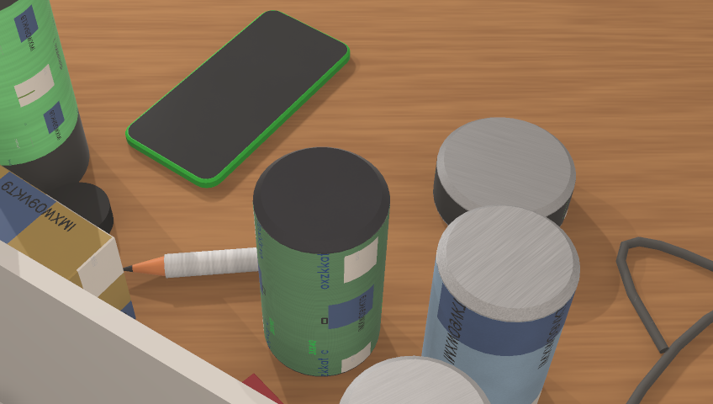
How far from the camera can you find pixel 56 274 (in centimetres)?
39.0

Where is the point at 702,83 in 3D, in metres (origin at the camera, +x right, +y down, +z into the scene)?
(0.244, -0.083, 0.713)

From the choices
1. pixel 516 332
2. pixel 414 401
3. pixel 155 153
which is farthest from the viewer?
pixel 155 153

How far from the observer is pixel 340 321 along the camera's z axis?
513 mm

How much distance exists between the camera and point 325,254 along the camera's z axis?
1.528 feet

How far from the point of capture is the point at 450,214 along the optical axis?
0.612 metres

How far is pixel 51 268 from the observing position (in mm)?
504

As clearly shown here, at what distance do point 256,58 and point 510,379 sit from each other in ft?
1.059

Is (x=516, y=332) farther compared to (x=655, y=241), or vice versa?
(x=655, y=241)

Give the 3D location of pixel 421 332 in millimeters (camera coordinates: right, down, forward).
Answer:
(37, 74, 577)

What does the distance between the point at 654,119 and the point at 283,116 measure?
252 mm

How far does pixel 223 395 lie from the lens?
35.9cm

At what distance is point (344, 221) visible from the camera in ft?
1.546

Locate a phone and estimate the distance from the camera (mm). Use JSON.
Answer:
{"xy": [237, 98], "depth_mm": 681}

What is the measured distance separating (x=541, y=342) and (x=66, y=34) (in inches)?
17.16

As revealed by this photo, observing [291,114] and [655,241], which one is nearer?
[655,241]

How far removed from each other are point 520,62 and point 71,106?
0.313m

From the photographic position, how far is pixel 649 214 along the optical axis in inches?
25.06
